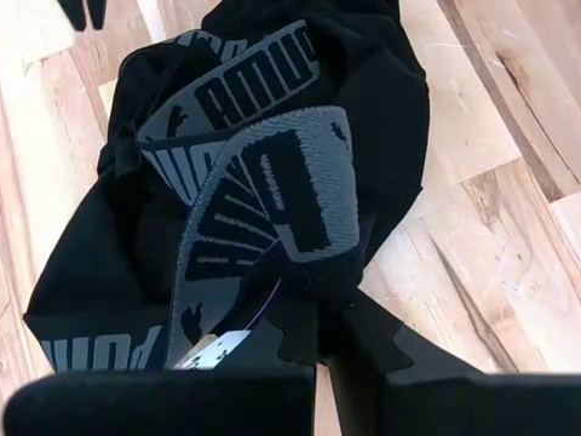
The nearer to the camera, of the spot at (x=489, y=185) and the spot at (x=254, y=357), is the spot at (x=254, y=357).
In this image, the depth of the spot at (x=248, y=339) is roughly 7 cm.
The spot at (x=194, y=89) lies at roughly 19 cm from the camera.
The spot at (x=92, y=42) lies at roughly 26 cm from the camera.
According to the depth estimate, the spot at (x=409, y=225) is 23 cm from the camera.
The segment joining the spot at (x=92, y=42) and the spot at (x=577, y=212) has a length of 32 cm.
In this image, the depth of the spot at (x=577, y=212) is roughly 22 cm.
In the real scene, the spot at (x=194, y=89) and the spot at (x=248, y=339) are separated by 15 cm, point to point.
